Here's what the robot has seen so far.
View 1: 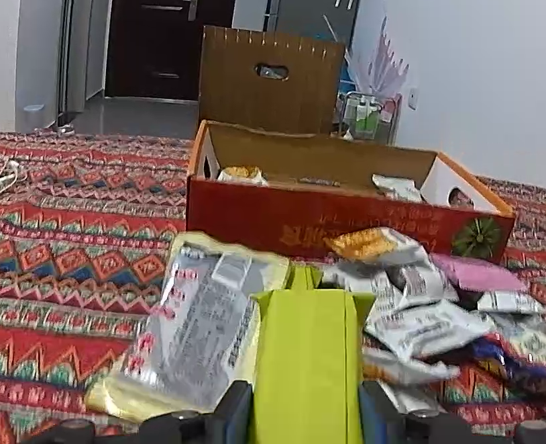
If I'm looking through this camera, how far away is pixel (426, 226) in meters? Pixel (426, 226) appears at a camera distance of 0.47 m.
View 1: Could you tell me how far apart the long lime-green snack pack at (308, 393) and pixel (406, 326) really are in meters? Going straight from the long lime-green snack pack at (308, 393) to pixel (406, 326) covers 0.24 m.
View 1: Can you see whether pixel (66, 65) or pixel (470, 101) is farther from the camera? For pixel (66, 65) versus pixel (470, 101), the deeper object is pixel (66, 65).
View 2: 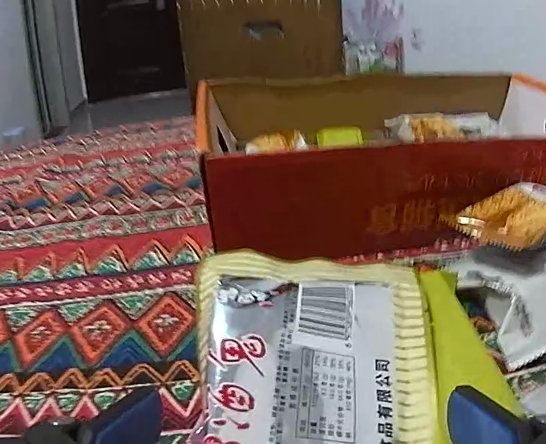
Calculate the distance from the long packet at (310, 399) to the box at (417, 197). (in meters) The segment joining the long packet at (310, 399) and the box at (417, 197) has a length of 0.16 m.
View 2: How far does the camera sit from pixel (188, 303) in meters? Seen from the camera, pixel (188, 303) lies at a depth of 0.26 m.
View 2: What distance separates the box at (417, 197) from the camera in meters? The distance from the camera to the box at (417, 197) is 0.28 m.
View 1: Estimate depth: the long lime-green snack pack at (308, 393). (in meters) The camera is separated from the long lime-green snack pack at (308, 393) by 0.14 m.
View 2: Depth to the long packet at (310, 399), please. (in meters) The long packet at (310, 399) has a depth from the camera of 0.15 m.
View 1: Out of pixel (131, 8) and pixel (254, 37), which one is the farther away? Between pixel (131, 8) and pixel (254, 37), the greater distance from the camera belongs to pixel (131, 8).
